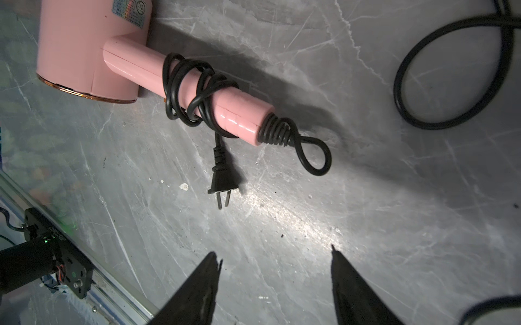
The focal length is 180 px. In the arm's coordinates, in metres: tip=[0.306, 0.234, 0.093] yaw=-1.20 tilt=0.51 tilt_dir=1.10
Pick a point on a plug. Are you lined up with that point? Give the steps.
Plug: at (222, 179)
Where the gripper would land: (300, 208)
Gap right in the picture: about -0.073 m
Gap up in the picture: about 0.023 m
Picture right, in the arm's axes = (cos(yaw), sin(yaw)) = (cos(-1.20), sin(-1.20)) = (0.362, -0.932)
Picture up, in the arm's axes = (-sin(yaw), cos(yaw)) = (0.932, 0.362)
Move = gap right * picture right + gap up * picture up = -0.073 * (0.362, -0.932) + 0.023 * (0.932, 0.362) = (-0.005, 0.076) m
Goal = tip + move = (0.306, 0.234) + (-0.005, 0.076) = (0.301, 0.310) m
Length of the move = sqrt((-0.005)^2 + 0.076^2) = 0.076 m
Lined up (within 0.02 m)? 0.076 >= 0.02, so no
